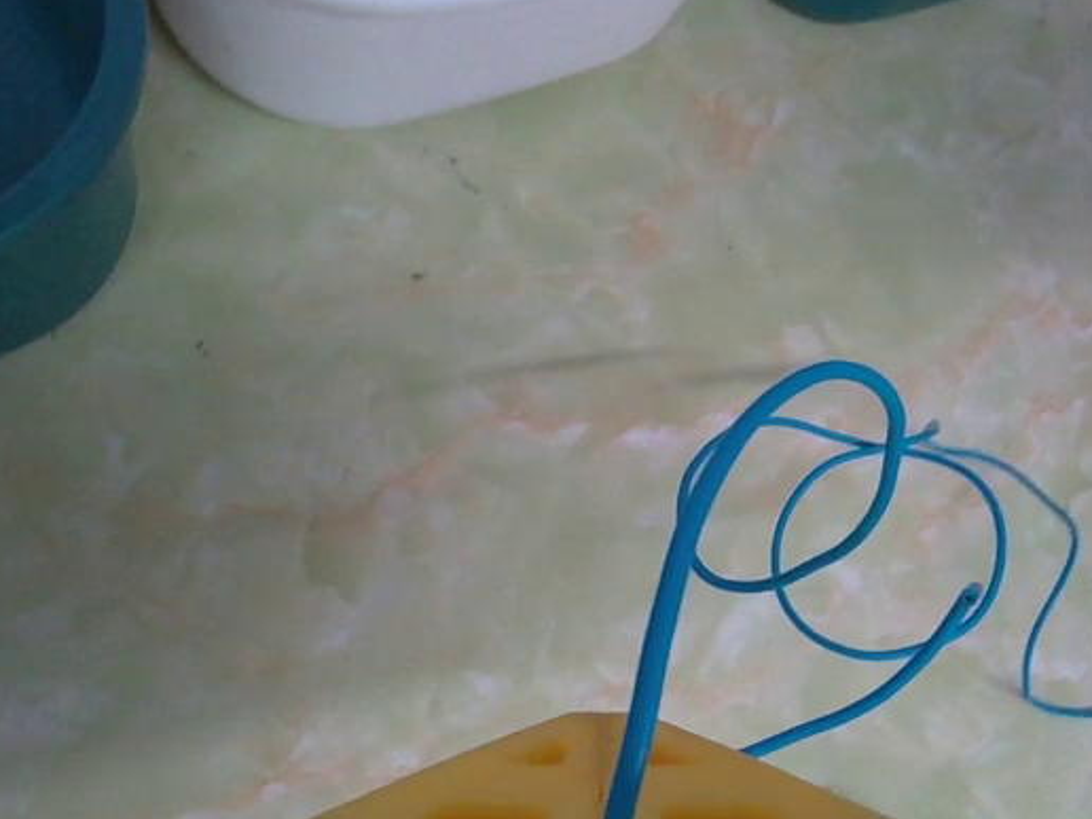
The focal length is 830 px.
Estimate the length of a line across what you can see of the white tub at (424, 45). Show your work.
Real size ≈ 12.0 cm
Edges: (172, 32), (657, 32)
Size in pixels = 657 - 172 = 485 px
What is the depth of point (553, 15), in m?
0.179
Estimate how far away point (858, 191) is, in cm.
26.2
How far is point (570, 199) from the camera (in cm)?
22.6
